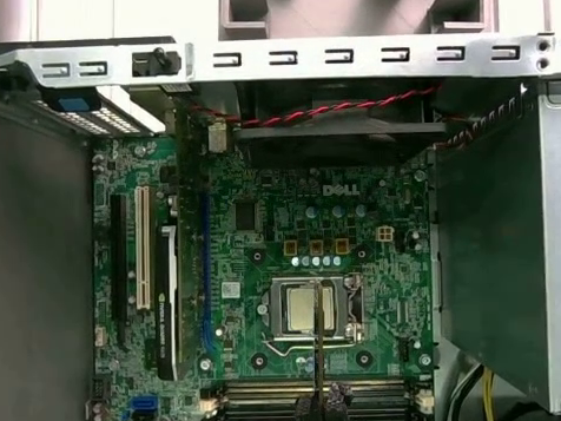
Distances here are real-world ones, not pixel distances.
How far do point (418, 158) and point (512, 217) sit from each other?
0.407 feet

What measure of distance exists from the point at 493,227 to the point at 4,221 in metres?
0.26

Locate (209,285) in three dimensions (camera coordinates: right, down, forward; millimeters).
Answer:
(-51, 54, 332)

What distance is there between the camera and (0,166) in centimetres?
24.5

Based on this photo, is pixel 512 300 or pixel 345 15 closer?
pixel 512 300

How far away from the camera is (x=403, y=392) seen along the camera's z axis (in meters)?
0.33

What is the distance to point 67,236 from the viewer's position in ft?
1.02

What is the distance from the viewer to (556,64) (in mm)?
183

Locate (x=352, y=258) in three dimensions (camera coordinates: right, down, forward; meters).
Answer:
(0.052, 0.035, 0.335)

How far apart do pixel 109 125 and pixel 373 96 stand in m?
0.19

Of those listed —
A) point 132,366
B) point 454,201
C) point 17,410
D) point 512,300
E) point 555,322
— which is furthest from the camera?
point 132,366

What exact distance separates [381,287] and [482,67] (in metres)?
0.19

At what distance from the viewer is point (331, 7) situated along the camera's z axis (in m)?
0.35

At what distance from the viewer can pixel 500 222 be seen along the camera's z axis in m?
0.24

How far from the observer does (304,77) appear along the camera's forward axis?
0.18 metres

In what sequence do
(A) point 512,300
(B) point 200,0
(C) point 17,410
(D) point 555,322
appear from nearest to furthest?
(D) point 555,322 < (A) point 512,300 < (C) point 17,410 < (B) point 200,0

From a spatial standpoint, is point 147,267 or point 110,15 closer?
point 147,267

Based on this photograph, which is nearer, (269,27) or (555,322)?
(555,322)

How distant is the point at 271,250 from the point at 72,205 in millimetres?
140

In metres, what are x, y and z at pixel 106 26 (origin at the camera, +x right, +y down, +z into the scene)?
(-0.134, -0.142, 0.365)

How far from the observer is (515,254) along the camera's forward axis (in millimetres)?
220

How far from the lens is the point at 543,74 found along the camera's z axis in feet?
0.60

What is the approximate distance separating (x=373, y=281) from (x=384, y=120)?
16.2 cm
